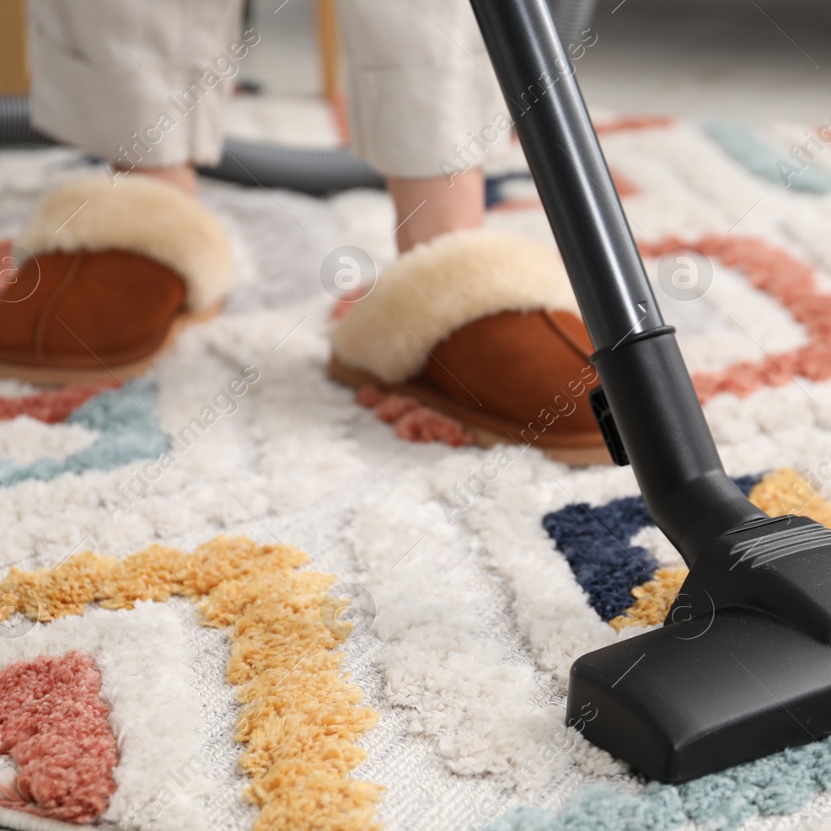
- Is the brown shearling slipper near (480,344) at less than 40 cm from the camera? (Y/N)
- N
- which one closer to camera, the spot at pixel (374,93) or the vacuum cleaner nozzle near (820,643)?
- the vacuum cleaner nozzle near (820,643)
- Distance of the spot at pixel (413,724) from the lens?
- Estimated at 75.3 cm.
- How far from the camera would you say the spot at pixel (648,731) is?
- It's 70.1 cm away.
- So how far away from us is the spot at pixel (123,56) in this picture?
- I'd estimate 109.4 cm.
